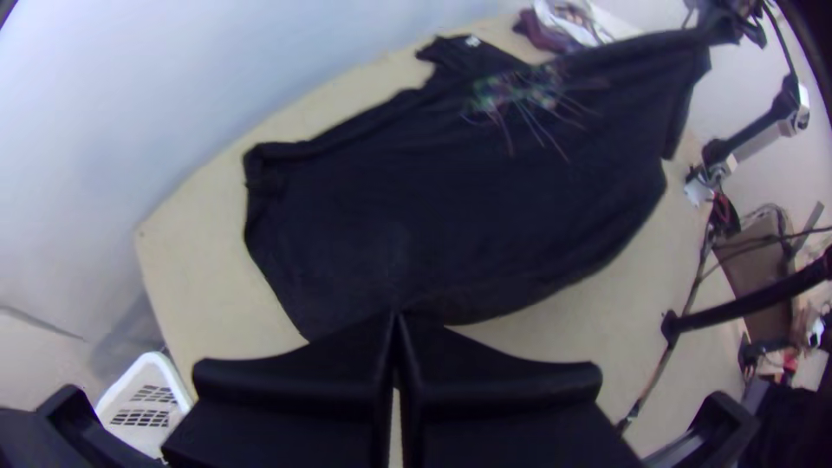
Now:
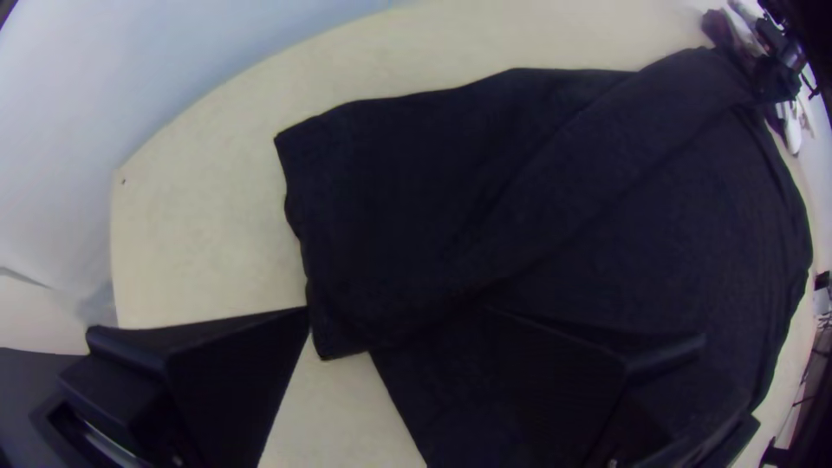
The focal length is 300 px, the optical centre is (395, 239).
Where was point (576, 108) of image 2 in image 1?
[344, 150]
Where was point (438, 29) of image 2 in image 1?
[288, 127]
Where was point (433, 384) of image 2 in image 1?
[293, 272]
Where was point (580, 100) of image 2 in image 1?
[347, 146]
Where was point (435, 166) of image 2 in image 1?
[284, 194]
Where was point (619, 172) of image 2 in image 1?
[364, 172]
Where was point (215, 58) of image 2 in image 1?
[185, 161]
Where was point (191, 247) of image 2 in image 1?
[193, 251]
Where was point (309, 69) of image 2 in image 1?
[233, 163]
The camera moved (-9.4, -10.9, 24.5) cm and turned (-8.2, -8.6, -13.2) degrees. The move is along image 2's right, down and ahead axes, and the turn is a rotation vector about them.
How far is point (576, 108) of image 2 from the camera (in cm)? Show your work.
Match in image 1: (344, 150)
Lens distortion: too large to triangulate
Depth by eye ≈ 15.9 cm
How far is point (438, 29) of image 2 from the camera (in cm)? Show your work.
Match in image 1: (288, 127)
Lens distortion: too large to triangulate
Depth by eye ≈ 20.7 cm
